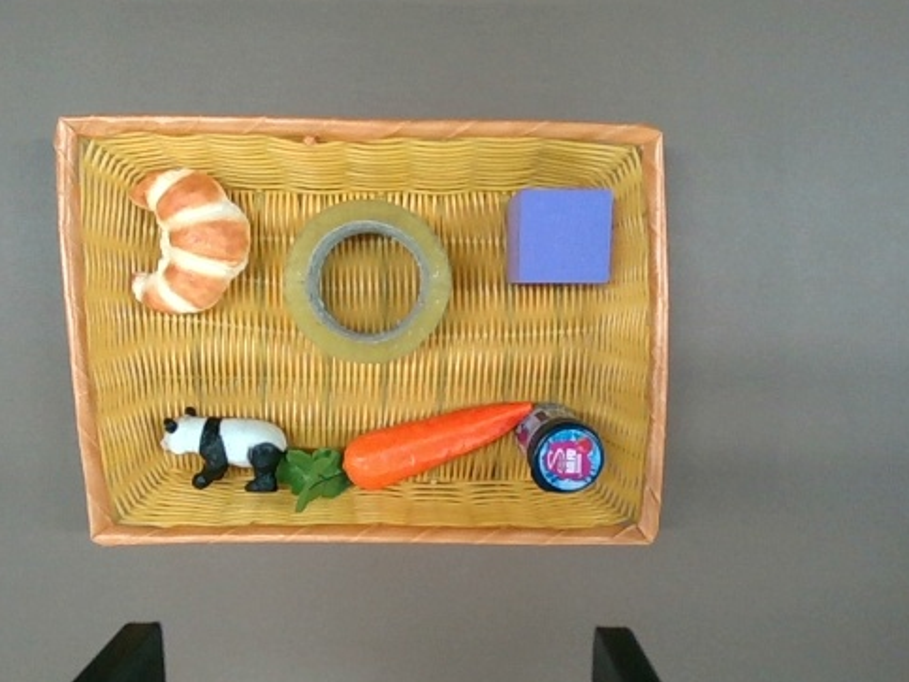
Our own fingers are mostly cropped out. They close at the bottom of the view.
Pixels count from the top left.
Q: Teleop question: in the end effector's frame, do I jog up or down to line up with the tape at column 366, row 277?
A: Up.
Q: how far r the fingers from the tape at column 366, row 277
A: About 406 millimetres.
